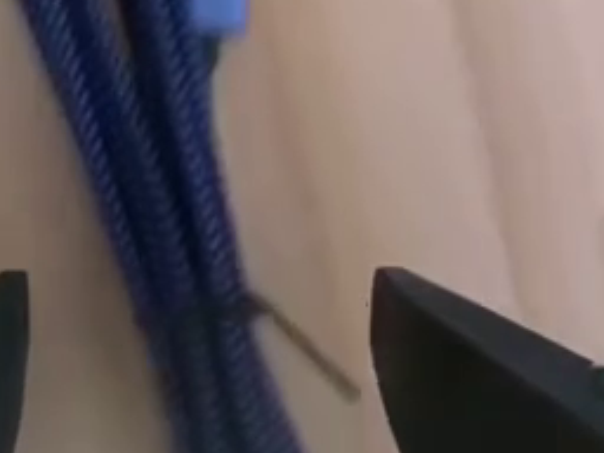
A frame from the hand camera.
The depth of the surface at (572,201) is 15.3 centimeters.
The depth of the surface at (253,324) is 12.5 centimeters.
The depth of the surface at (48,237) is 11.0 centimeters.
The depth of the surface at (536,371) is 8.3 centimeters.
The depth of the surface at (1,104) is 10.5 centimeters.
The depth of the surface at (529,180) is 14.8 centimeters.
